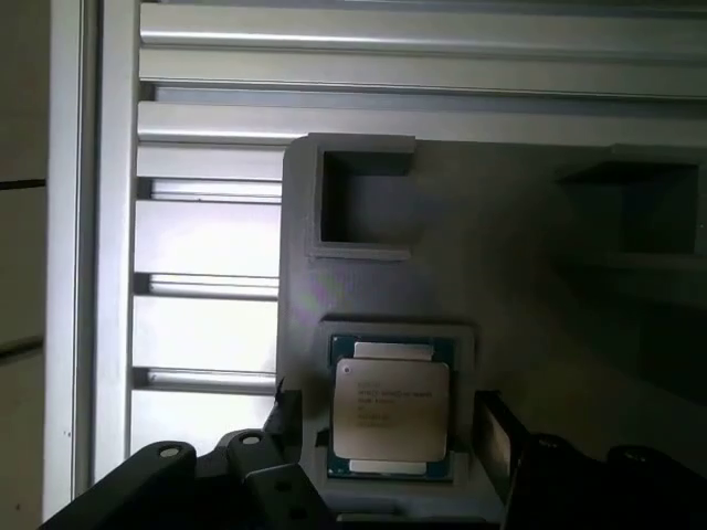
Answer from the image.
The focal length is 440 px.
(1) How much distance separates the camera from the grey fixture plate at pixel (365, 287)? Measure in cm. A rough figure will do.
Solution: The grey fixture plate at pixel (365, 287) sits about 17 centimetres away.
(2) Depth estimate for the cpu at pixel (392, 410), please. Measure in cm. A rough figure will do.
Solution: The camera is 16 centimetres from the cpu at pixel (392, 410).
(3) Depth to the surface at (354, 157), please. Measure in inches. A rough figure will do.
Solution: 6 inches or so.
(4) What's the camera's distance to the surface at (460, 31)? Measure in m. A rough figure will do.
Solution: 0.18 metres, roughly.
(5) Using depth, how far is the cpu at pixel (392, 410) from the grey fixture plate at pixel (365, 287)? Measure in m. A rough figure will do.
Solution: 0.05 metres
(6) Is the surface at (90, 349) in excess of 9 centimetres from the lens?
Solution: yep
